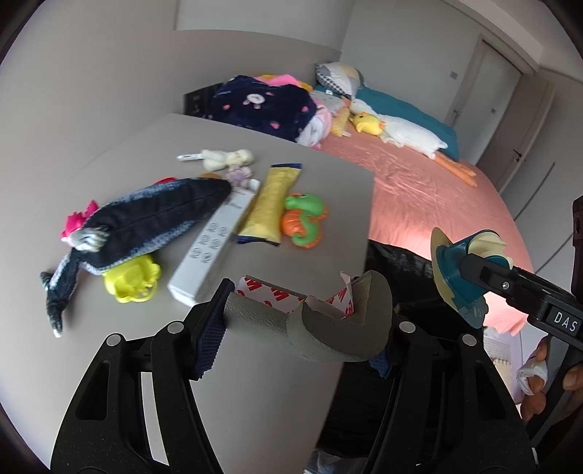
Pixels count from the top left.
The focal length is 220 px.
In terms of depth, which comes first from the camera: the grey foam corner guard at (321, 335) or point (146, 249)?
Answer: Checking the grey foam corner guard at (321, 335) against point (146, 249), the one with less depth is the grey foam corner guard at (321, 335).
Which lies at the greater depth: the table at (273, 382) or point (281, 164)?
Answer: Looking at the table at (273, 382) and point (281, 164), the one further back is point (281, 164).
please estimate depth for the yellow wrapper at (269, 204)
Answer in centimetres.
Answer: The yellow wrapper at (269, 204) has a depth from the camera of 25.3 cm.
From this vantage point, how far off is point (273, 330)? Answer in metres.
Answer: Point (273, 330) is at a depth of 0.081 m.
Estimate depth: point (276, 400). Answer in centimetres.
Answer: Measured from the camera, point (276, 400) is 14.3 cm away.
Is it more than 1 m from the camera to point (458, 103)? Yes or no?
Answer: Yes
